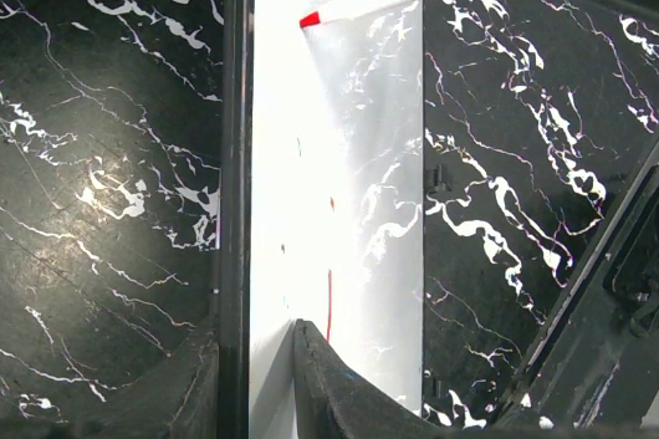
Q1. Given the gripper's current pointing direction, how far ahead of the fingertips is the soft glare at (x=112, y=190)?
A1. 0.172 m

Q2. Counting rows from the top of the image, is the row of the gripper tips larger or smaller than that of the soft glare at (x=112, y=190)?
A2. larger

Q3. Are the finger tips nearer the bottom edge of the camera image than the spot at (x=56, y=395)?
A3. no

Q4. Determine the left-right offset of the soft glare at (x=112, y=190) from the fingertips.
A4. left by 0.096 m

